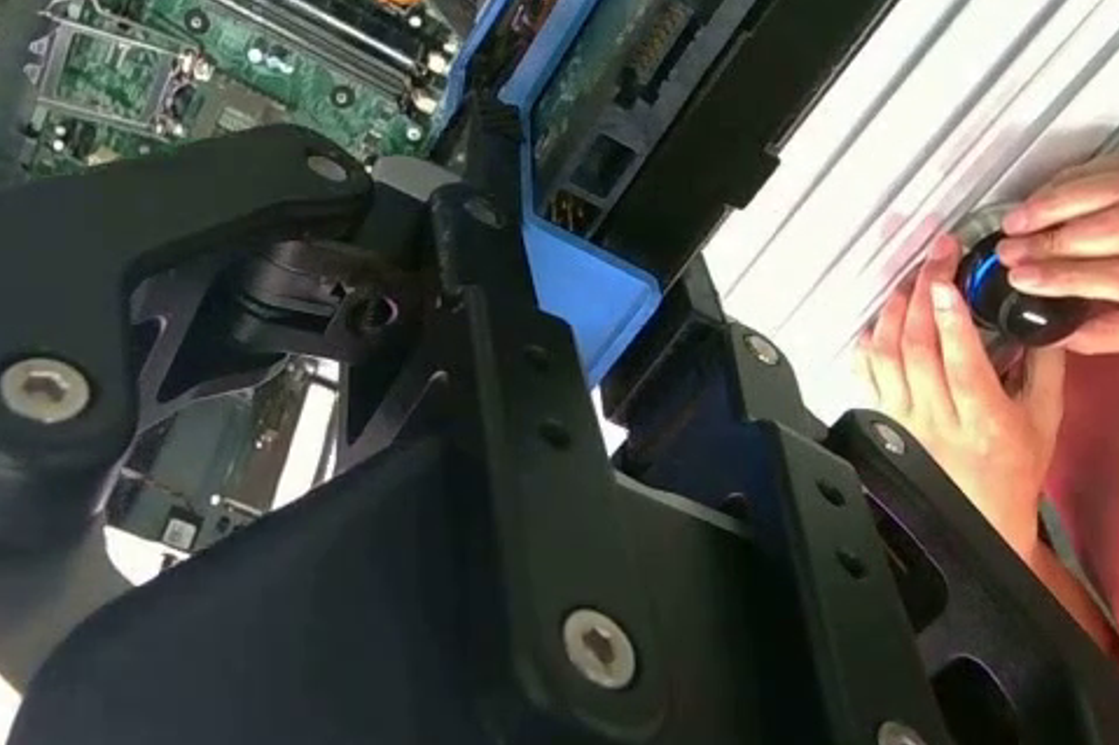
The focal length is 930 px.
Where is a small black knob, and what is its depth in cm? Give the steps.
Position in the image: (1036, 321)
Edges: (964, 257), (1062, 339)
Span in the image = √((1062 - 964)² + (339 - 257)²) = 128 px
Physical span ≈ 6.2 cm
Depth = focal length · physical span / span in the image = 930 · 6.2 / 128 = 45.0 cm
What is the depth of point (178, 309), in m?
0.096
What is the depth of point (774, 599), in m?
0.082
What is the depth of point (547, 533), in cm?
7.0
